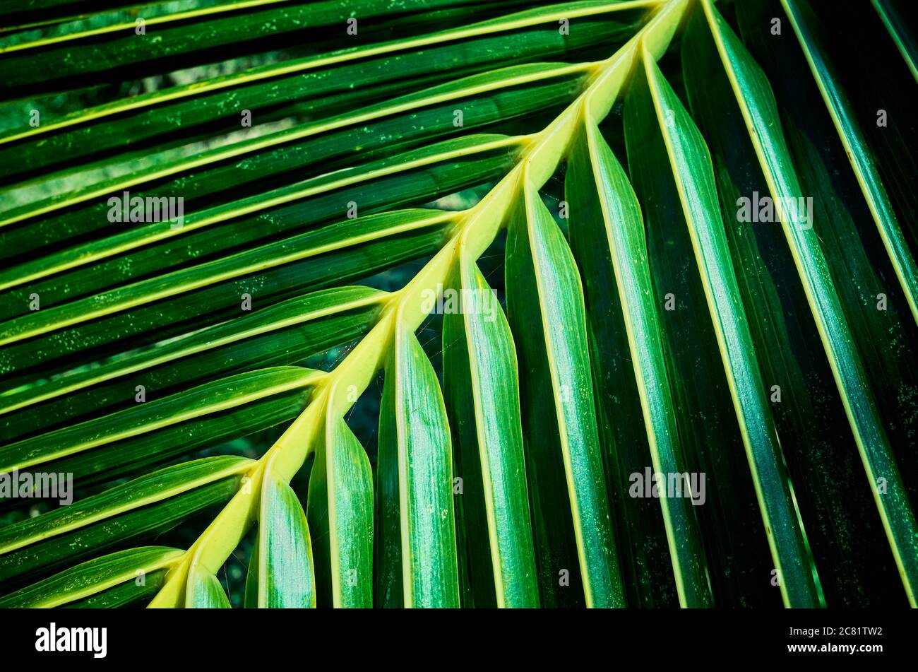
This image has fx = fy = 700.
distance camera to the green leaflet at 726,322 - 0.435 metres
